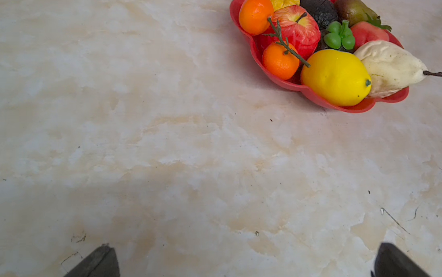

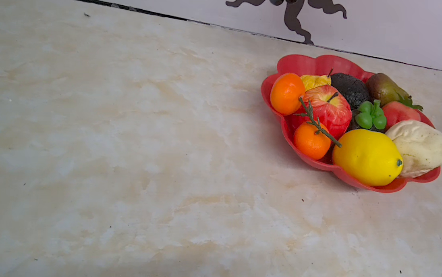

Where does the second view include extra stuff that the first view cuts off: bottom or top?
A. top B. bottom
A.
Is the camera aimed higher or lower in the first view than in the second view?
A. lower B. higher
A.
